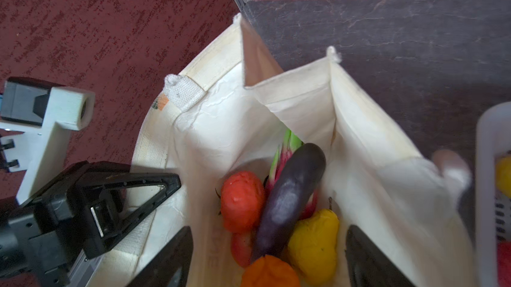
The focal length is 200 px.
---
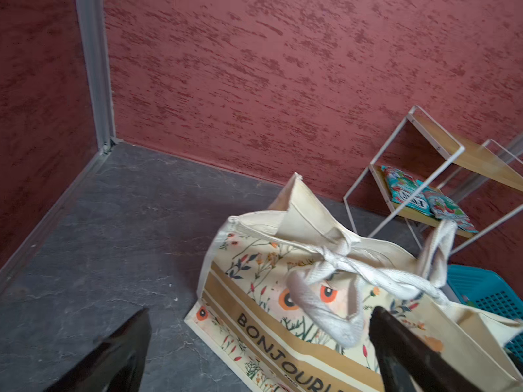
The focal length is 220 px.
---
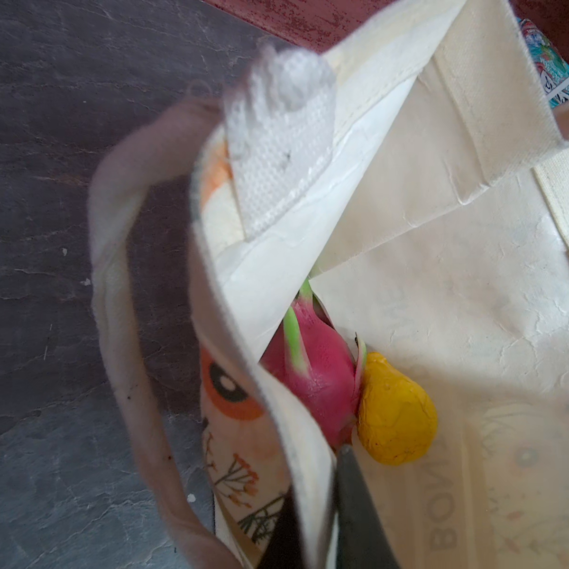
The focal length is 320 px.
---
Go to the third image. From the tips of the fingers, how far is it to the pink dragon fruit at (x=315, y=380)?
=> 5.3 inches
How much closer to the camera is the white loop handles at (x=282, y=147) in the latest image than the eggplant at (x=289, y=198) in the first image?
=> 6.9 inches
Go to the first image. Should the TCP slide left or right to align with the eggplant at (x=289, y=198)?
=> right
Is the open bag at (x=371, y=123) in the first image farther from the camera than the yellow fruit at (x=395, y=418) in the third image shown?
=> no
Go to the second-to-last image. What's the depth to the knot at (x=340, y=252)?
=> 9.5 inches
